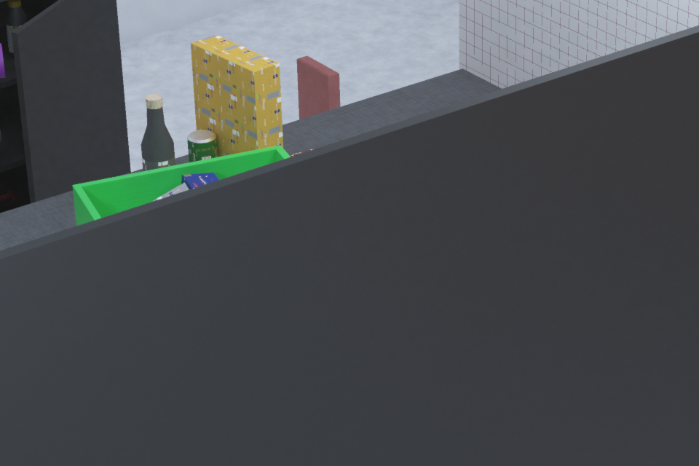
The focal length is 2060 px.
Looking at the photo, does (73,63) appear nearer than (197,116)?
No

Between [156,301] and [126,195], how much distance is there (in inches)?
33.25

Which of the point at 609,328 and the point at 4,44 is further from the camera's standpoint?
the point at 4,44

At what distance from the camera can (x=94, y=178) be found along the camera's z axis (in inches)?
185.95

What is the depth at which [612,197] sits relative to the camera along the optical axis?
3.193m

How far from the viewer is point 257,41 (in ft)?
22.514

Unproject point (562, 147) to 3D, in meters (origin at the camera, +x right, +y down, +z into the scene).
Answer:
(0.320, -0.128, 3.086)

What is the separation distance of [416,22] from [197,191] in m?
4.324

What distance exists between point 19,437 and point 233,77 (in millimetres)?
1165

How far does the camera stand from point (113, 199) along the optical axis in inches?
140.13

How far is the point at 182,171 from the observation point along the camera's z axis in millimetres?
3586

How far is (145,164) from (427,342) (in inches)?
34.36

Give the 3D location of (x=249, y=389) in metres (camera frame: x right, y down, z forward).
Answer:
(-0.141, 0.220, 2.902)

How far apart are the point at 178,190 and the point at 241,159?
0.167 m

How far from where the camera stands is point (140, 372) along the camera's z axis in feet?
9.106

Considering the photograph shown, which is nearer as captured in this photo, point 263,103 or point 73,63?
point 263,103

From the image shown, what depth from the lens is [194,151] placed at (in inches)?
148.53

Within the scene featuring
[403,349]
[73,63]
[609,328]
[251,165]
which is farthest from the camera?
[73,63]

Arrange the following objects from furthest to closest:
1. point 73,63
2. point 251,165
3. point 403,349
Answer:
point 73,63
point 251,165
point 403,349

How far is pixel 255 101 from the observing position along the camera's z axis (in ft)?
12.050

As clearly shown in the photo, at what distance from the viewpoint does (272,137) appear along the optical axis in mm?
3731

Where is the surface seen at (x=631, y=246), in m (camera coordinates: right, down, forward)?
(0.448, 0.021, 3.262)

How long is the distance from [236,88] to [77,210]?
15.14 inches
